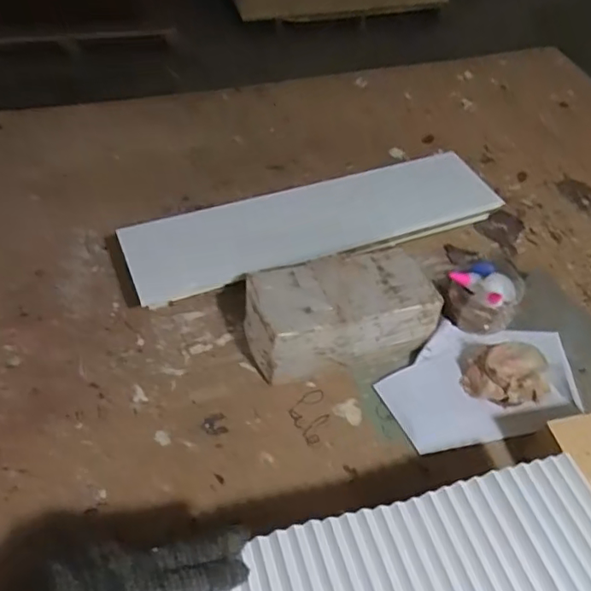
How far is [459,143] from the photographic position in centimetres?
120.4

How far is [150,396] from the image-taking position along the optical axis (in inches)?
26.81

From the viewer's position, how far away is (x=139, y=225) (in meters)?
0.809

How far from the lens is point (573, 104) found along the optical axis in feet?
3.762

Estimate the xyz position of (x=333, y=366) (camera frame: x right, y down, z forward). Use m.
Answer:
(0.047, 0.088, 0.708)

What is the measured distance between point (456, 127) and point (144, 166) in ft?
2.053

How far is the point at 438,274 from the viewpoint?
0.860 metres

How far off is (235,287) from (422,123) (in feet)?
1.978

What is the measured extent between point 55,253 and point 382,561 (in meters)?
0.626

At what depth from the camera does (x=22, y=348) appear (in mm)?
709

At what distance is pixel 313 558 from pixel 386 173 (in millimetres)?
619

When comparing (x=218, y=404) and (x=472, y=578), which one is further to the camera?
(x=218, y=404)

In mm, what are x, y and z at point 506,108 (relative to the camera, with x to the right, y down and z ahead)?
(431, -382, 1171)

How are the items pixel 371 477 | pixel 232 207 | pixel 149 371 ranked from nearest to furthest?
1. pixel 371 477
2. pixel 149 371
3. pixel 232 207

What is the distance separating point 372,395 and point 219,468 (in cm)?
20.1

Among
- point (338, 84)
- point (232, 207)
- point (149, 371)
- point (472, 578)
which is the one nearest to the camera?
point (472, 578)

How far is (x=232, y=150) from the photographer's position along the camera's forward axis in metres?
1.013

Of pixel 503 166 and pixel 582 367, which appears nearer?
pixel 582 367

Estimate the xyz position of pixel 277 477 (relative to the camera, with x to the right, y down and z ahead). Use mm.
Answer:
(-19, 199, 626)

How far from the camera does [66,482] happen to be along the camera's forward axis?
23.63 inches

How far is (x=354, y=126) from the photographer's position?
1.167m

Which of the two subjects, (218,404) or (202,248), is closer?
(218,404)

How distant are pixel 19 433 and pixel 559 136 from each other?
3.440 feet
